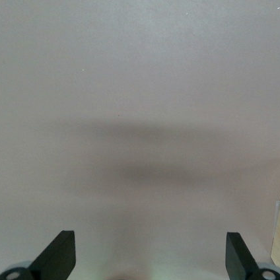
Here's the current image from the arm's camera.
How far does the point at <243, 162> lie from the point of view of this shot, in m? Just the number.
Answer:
0.528
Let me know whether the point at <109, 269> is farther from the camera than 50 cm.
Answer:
Yes
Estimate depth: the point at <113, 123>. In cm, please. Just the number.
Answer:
53.0
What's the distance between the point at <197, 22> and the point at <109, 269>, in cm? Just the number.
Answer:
58.8
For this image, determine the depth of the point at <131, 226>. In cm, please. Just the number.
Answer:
59.4
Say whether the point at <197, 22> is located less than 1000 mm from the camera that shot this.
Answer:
Yes
